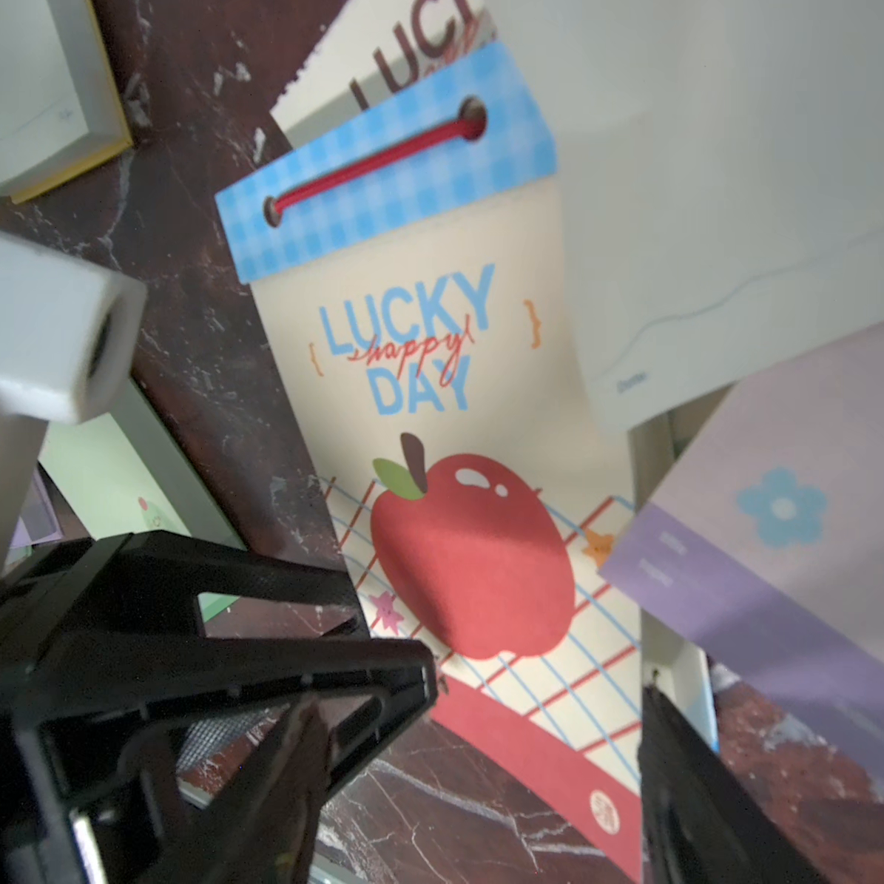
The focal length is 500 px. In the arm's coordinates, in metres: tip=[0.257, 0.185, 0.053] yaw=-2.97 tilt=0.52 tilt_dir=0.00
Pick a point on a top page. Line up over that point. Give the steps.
Top page: pixel (454, 359)
Spot straight below the gripper: (537, 620)
Gap right in the picture ≈ -0.021 m
Gap up in the picture ≈ 0.057 m
Picture right, in the arm's axes = (cos(yaw), sin(yaw)) = (cos(-2.97), sin(-2.97)) = (-0.985, -0.171)
Picture up, in the arm's axes = (-sin(yaw), cos(yaw)) = (0.171, -0.985)
Move = gap right · picture right + gap up · picture up = -0.021 · (-0.985, -0.171) + 0.057 · (0.171, -0.985) = (0.030, -0.053) m
Goal = tip + move = (0.257, 0.185) + (0.030, -0.053) = (0.287, 0.132) m
Distance to move = √(0.030² + (-0.053)²) = 0.061 m
Lined up to begin with (within 0.02 m)? 0.061 ≥ 0.02, so no
